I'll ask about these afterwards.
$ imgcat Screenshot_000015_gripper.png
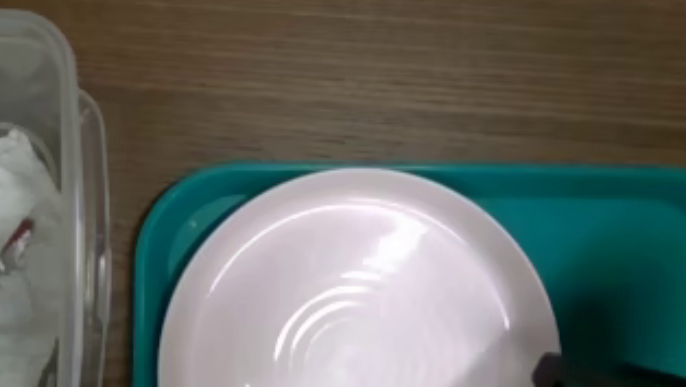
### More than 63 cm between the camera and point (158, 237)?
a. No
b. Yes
a

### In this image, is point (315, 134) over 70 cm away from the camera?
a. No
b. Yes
a

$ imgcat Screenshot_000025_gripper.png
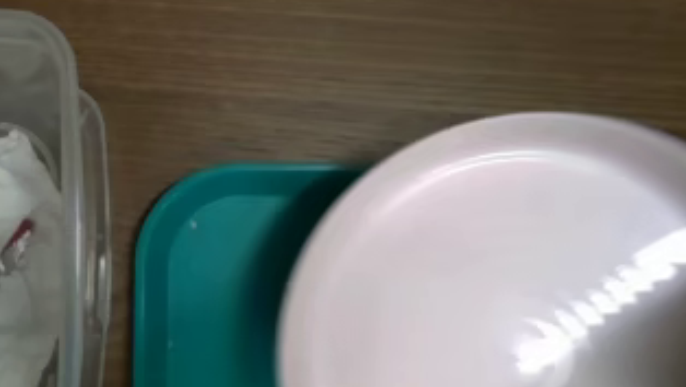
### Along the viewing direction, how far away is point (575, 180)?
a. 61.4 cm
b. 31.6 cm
b

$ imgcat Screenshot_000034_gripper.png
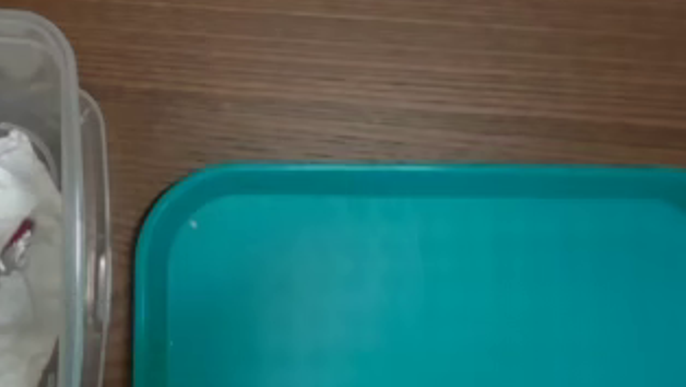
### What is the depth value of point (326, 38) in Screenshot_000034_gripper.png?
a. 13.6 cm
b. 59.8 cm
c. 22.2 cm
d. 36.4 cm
d

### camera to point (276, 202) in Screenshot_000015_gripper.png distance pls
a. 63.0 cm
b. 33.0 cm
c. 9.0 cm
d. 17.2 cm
b

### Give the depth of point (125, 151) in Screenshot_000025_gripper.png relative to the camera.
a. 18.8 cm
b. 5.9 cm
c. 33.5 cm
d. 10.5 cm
c

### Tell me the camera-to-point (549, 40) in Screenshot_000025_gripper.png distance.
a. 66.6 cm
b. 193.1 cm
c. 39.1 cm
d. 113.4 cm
c

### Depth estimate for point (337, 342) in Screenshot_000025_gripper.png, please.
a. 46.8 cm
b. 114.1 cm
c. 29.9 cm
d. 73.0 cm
c

